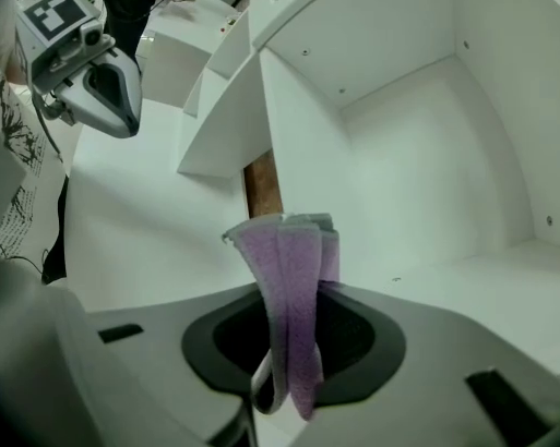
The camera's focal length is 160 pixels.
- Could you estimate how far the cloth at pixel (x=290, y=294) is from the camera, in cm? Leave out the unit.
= 8.9
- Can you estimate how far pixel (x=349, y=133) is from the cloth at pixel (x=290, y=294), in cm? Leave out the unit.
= 37.5
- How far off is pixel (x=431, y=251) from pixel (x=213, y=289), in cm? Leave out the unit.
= 63.7
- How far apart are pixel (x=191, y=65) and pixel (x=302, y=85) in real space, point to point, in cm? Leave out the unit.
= 116.3
